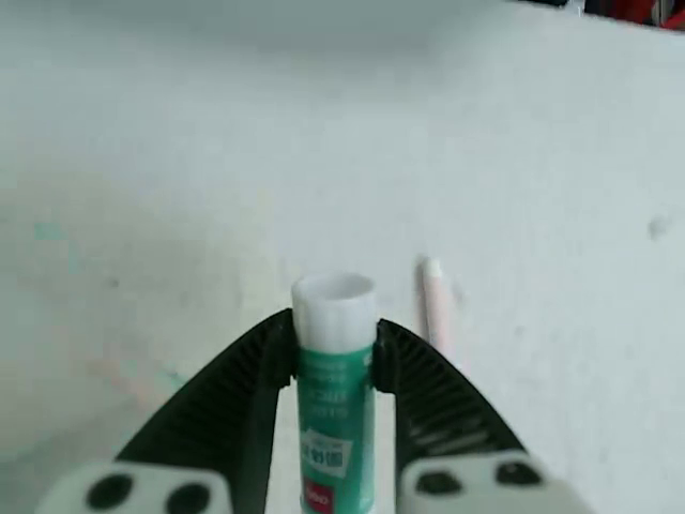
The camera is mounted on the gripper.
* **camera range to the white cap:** 12cm
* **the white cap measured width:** 2cm
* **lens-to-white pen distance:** 34cm
